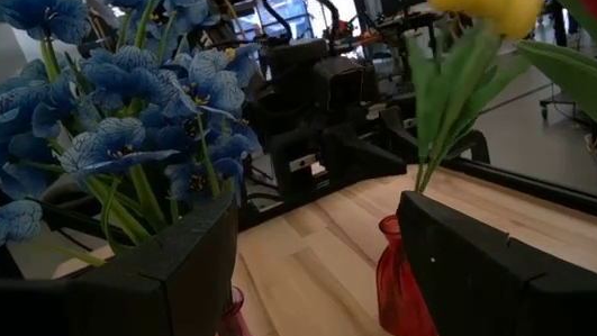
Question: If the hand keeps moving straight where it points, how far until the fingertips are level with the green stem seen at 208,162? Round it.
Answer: 0.06 m.

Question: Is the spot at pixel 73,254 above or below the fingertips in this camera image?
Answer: Below.

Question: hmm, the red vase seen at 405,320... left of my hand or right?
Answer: Right.

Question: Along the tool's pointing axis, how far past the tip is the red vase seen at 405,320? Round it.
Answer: 0.15 m.

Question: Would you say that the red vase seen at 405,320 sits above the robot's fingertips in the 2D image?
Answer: No.

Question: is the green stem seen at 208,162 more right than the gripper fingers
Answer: No.

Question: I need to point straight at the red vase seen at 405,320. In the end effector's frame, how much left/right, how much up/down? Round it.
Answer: Right 0.10 m and down 0.21 m.

